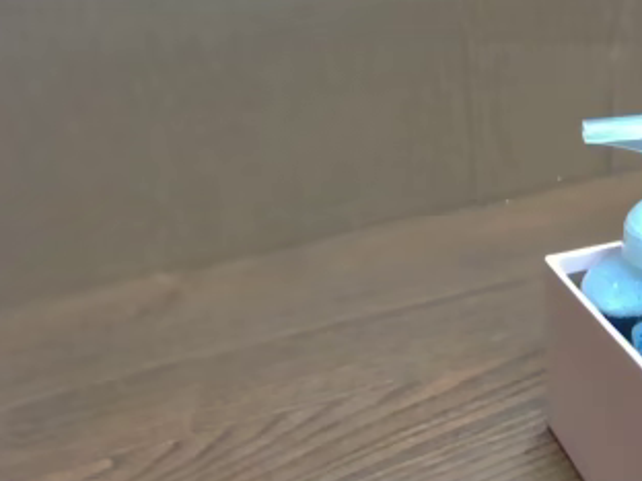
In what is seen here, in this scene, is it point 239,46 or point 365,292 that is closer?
point 365,292

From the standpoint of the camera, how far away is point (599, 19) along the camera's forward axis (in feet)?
1.963

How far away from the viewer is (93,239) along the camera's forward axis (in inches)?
24.04

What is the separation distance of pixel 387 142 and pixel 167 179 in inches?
7.72

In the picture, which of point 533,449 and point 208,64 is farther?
point 208,64

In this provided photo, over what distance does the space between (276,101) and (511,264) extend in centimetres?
24.1

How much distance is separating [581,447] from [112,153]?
443mm

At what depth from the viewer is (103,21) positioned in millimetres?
545

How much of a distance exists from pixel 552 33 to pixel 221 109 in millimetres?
302

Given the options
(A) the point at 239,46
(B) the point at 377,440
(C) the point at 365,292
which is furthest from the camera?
(A) the point at 239,46

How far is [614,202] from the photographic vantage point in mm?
593

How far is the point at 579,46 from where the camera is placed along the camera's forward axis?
0.605 m

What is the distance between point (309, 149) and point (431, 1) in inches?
6.39

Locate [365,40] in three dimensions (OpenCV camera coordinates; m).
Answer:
(0.039, -0.169, 0.578)

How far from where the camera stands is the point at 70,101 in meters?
0.565

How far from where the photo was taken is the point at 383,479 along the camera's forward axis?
1.099ft

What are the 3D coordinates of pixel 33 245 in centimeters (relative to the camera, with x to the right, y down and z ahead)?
(-24.5, 0.6, 60.5)

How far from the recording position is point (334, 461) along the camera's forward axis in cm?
35.6

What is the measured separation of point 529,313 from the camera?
0.451 meters

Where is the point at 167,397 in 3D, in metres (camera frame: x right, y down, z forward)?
(-0.099, 0.103, 0.443)

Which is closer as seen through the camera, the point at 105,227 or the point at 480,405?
the point at 480,405

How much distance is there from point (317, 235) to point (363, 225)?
0.044 m

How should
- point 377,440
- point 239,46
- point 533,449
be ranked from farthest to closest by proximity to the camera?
point 239,46, point 377,440, point 533,449
